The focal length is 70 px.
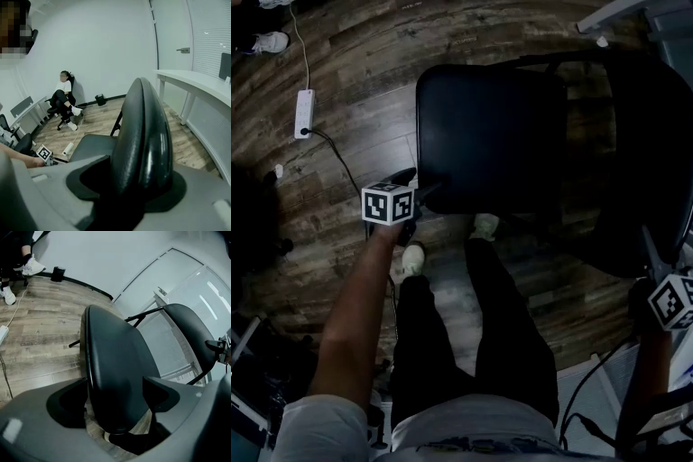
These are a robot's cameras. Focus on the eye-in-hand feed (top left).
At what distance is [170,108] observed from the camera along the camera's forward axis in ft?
4.071

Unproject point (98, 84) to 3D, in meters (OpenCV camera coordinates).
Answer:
(-0.444, -0.782, 1.819)

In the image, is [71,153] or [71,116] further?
[71,116]

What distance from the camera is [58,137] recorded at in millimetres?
1310

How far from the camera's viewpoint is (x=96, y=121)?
144.6 centimetres

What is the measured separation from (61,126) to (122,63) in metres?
2.022

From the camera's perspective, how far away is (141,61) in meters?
1.461

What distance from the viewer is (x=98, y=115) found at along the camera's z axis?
5.200 ft

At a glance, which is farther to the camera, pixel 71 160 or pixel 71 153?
pixel 71 153

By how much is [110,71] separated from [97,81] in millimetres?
412

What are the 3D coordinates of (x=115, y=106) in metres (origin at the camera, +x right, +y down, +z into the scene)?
(-0.002, -0.223, 1.764)

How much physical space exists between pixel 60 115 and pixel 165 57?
3009 millimetres

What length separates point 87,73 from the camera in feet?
5.449

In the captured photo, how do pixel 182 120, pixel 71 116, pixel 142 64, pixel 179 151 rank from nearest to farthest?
pixel 179 151 → pixel 182 120 → pixel 142 64 → pixel 71 116

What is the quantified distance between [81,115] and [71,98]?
443mm

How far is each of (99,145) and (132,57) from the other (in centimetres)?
184.6

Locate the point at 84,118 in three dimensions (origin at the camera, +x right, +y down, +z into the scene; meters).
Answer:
(-0.699, 0.062, 1.639)

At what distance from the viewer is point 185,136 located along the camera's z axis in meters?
0.715

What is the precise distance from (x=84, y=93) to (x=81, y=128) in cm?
104.2

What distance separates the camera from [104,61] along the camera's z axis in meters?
1.508

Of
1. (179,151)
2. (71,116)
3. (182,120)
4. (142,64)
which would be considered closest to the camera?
(179,151)

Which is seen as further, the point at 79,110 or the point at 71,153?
the point at 79,110

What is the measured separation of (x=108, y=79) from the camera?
175.4 centimetres
